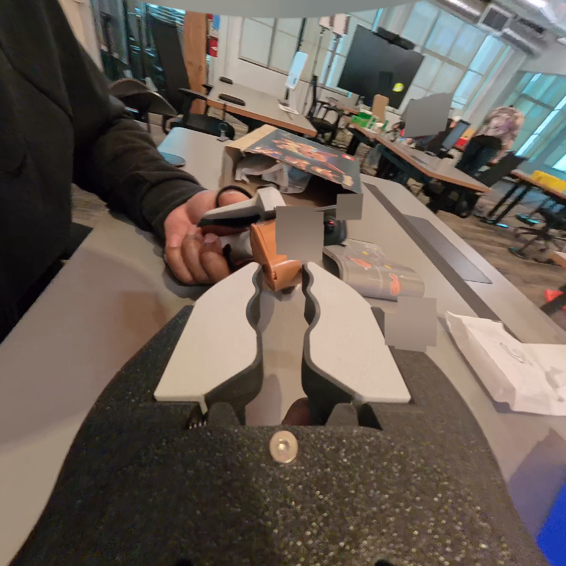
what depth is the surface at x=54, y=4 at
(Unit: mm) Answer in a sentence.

Looking through the camera, the surface at x=54, y=4 is about 215 mm away.

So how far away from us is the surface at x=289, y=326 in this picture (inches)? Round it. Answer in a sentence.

From where the picture was taken, the surface at x=289, y=326 is about 11 in away.

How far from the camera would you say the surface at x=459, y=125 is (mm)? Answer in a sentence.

The z-distance from the camera to the surface at x=459, y=125 is 2722 mm.

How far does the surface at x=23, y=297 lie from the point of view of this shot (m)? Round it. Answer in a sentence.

The depth of the surface at x=23, y=297 is 0.21 m.

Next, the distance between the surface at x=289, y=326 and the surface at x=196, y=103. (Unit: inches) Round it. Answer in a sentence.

The direct distance between the surface at x=289, y=326 and the surface at x=196, y=103 works out to 112 in.

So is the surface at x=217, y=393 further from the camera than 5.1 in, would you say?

no

